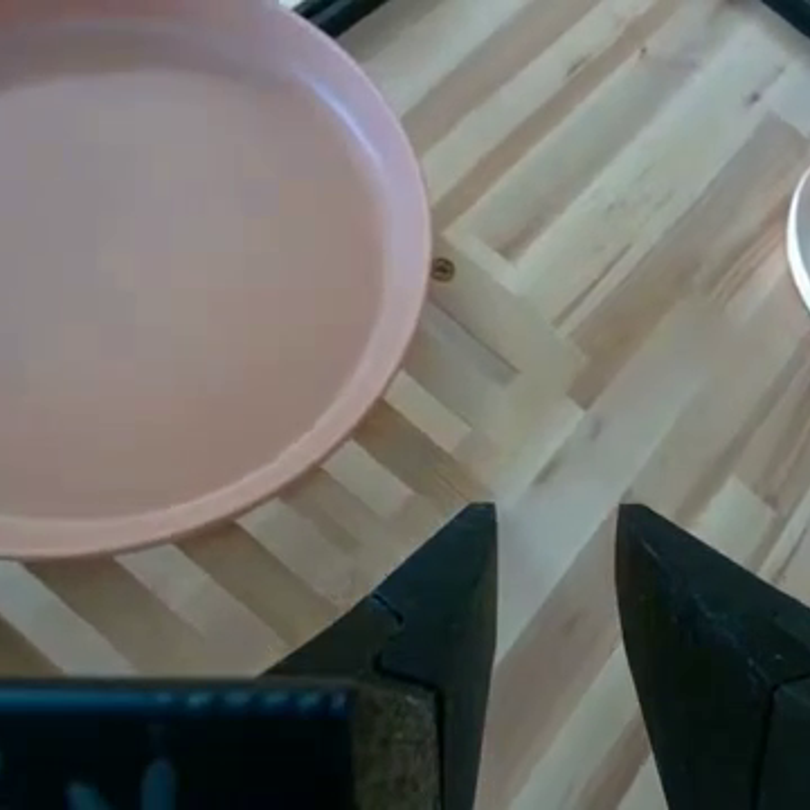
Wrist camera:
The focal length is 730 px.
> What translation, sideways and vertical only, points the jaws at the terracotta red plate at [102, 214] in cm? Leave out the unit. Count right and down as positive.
(-12.8, -3.7)
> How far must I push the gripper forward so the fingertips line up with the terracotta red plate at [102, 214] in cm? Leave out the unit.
12.5
